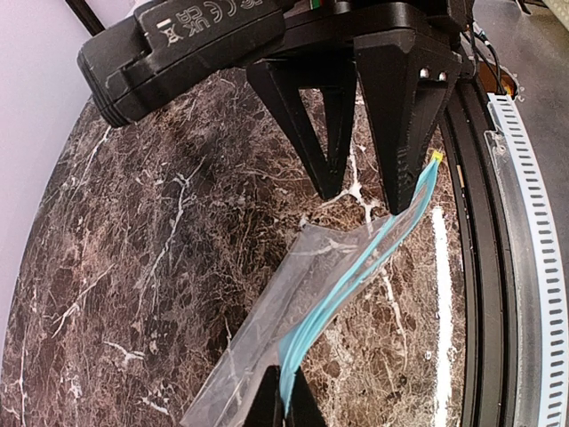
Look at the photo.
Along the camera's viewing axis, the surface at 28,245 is 45.0 centimeters out.
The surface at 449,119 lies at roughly 33.5 centimeters from the camera.
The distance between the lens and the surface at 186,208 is 37.7 centimeters.
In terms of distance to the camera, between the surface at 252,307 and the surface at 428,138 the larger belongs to the surface at 252,307.
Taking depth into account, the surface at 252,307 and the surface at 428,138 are 23.9 centimeters apart.
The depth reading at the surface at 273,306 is 29.7 centimeters.
